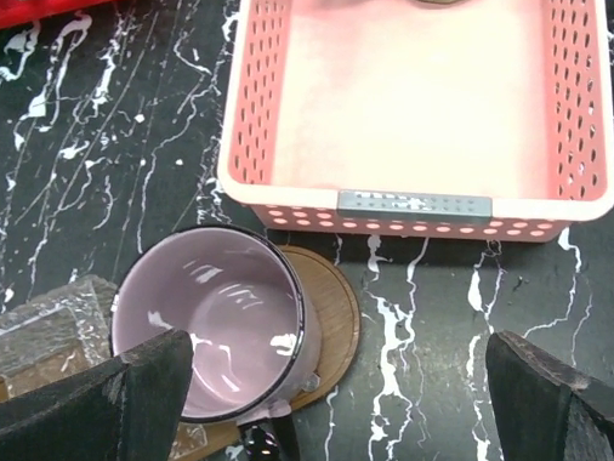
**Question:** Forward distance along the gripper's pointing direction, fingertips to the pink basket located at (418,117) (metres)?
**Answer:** I'd say 0.247 metres.

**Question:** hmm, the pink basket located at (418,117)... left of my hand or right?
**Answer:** Right for the pink basket located at (418,117).

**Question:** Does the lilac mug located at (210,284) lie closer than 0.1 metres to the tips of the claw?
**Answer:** no

